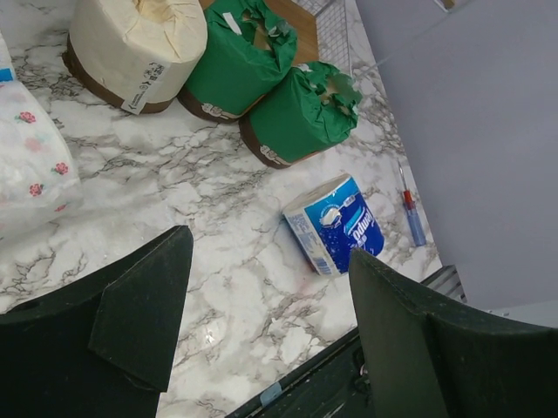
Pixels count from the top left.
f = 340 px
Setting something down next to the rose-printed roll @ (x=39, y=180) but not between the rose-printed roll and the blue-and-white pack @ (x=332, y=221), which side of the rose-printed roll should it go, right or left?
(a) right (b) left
b
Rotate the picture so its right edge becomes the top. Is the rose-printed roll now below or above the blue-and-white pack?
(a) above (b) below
b
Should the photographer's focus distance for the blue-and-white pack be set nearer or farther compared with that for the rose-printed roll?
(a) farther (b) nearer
a
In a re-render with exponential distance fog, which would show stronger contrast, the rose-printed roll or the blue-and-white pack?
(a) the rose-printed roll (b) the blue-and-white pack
a
